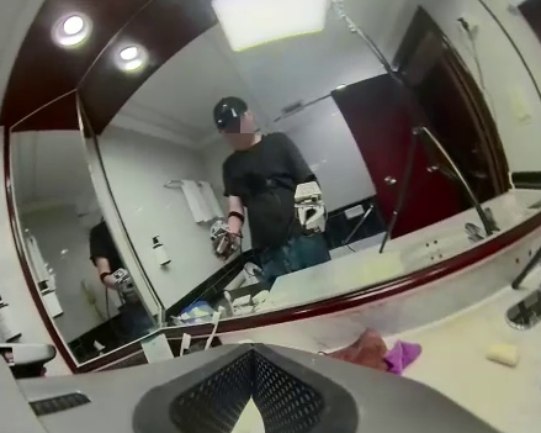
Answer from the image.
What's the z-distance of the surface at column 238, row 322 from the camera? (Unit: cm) 39.1 cm.
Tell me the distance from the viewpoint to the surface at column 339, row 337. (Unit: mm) 334 mm.
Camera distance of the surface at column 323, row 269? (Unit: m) 0.875 m.
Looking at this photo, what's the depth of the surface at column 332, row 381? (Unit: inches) 2.1 in.
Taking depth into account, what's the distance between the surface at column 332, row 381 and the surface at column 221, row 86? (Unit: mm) 1731 mm.
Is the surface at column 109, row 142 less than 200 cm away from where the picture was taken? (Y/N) Y.
